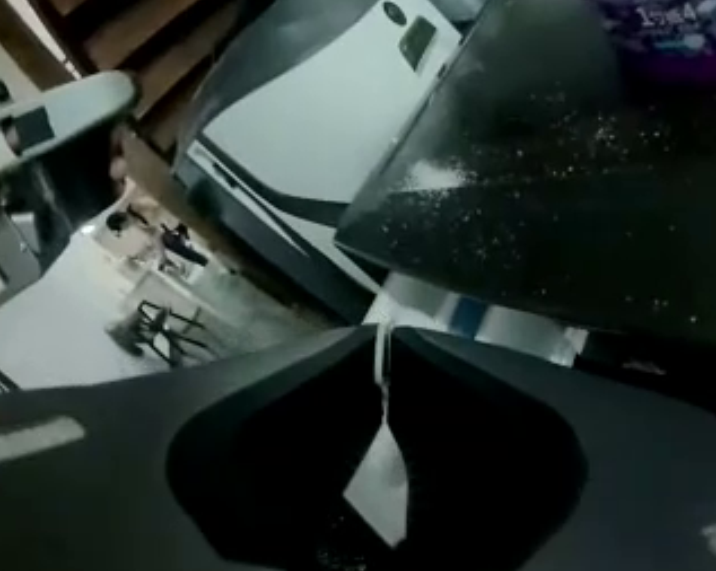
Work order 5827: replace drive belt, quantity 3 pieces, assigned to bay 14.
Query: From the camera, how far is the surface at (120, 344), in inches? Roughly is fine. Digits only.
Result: 128
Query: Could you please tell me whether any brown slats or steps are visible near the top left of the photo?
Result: Yes, there are.
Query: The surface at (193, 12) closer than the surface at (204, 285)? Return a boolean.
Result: true
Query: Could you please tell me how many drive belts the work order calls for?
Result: 3 pieces
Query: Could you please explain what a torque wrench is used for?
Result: A torque wrench is used to tighten a bolt or nut to a specific torque.
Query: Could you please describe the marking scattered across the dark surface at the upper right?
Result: It is dotted with many small, pale specks.
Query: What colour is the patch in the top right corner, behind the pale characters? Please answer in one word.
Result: Purple
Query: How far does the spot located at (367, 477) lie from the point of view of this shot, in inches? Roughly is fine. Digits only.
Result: 10
